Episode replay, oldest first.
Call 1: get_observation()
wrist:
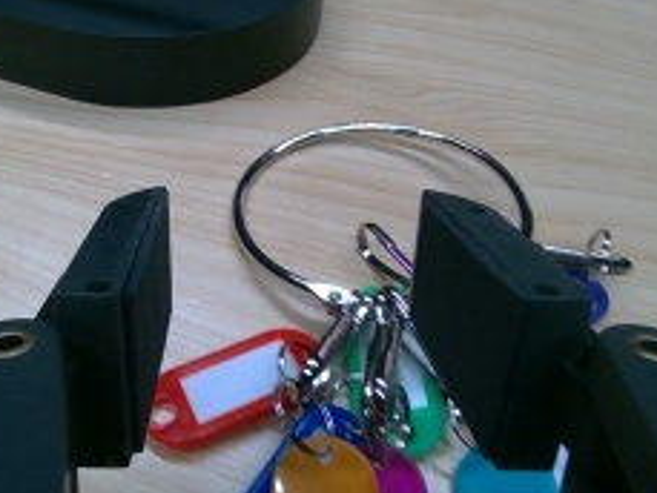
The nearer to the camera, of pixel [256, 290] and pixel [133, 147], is pixel [256, 290].
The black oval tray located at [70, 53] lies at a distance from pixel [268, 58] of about 2.9 inches.
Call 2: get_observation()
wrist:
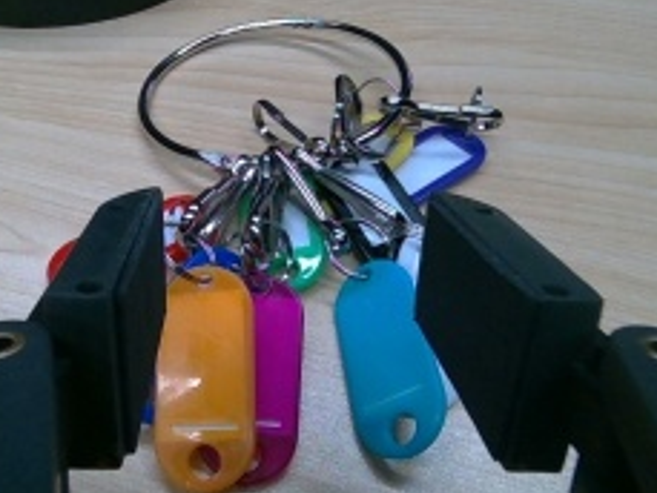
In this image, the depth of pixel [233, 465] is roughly 5.0 inches.
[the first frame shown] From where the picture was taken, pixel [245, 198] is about 7.9 inches away.
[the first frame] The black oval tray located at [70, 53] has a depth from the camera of 8.1 inches.
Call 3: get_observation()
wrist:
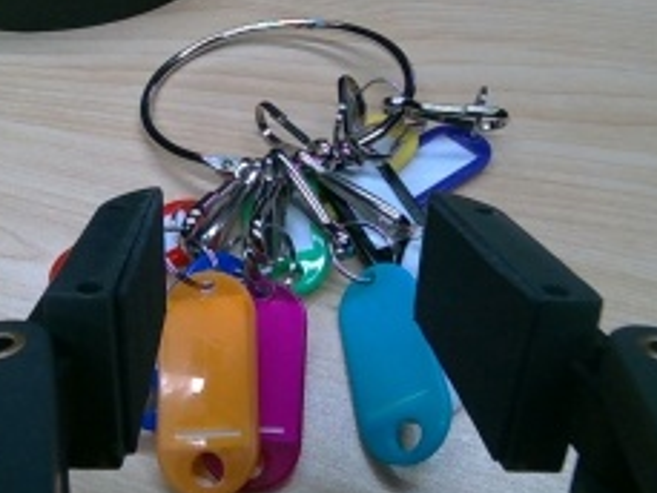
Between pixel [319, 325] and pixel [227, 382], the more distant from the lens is pixel [319, 325].
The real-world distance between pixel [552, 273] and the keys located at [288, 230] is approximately 3.6 inches.
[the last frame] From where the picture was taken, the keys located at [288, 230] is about 6.4 inches away.
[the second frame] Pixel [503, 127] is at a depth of 8.4 inches.
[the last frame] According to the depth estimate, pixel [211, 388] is 5.1 inches from the camera.
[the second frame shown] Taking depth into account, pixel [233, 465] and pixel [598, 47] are 8.3 inches apart.
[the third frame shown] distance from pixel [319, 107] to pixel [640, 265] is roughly 4.1 inches
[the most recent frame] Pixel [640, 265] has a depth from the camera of 7.1 inches.
